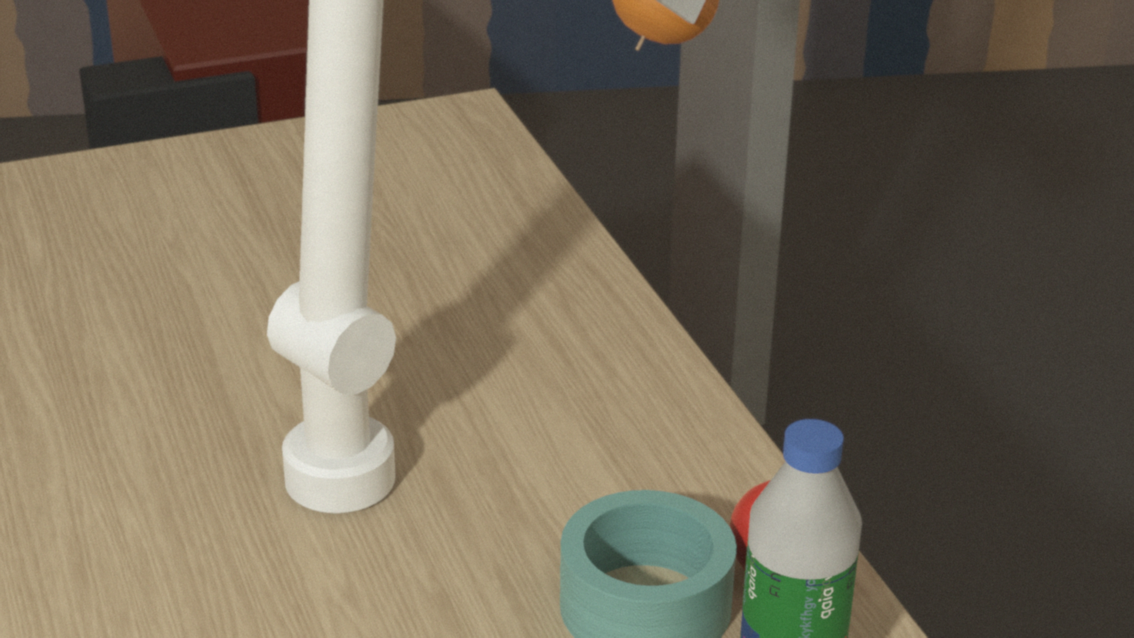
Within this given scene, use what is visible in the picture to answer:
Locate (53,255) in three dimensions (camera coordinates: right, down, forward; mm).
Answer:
(-394, -49, 1502)

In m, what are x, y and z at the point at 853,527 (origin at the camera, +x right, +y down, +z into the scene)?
(0.150, 0.110, 1.029)

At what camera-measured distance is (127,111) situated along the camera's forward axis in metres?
2.191

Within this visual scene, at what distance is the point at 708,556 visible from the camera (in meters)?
1.160

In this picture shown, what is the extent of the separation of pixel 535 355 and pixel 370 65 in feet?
1.128

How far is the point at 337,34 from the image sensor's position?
1092 mm

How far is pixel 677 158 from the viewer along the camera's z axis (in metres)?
2.701

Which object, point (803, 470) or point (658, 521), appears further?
point (658, 521)

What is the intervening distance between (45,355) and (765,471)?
515mm

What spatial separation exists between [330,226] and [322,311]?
57 millimetres

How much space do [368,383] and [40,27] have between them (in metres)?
2.419

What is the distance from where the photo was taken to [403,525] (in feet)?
4.035

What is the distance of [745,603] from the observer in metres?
1.068

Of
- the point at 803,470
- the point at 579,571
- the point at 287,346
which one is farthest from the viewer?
the point at 287,346

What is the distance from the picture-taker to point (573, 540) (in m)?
1.143

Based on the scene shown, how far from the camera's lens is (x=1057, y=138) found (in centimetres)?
348.4

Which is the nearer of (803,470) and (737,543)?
(803,470)

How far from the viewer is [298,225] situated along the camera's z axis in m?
1.546

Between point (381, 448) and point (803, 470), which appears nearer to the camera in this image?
point (803, 470)

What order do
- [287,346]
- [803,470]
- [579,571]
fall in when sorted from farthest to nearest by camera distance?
1. [287,346]
2. [579,571]
3. [803,470]

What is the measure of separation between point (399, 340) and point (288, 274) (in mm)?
128

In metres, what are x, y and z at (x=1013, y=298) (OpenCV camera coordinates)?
(0.690, -0.032, 3.026)

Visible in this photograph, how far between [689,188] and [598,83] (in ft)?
3.223
